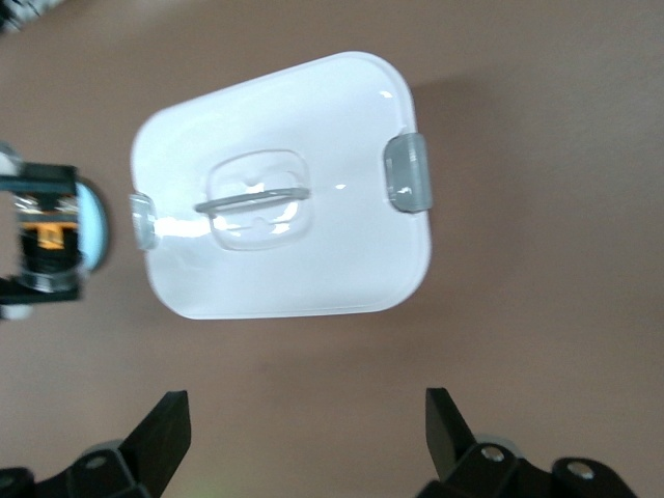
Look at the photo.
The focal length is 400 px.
Query: Depth estimate for the spot at pixel <386, 145>, please.
Result: 349 mm
Query: Which one is closer up, the spot at pixel <251, 181> or the spot at pixel <128, 123>?
Result: the spot at pixel <251, 181>
Query: Given the spot at pixel <499, 63> and the spot at pixel <24, 233>, return the one farther from the camera.
Result: the spot at pixel <499, 63>
Query: What depth would a depth sensor at the camera report for the spot at pixel <487, 81>?
Result: 454 mm
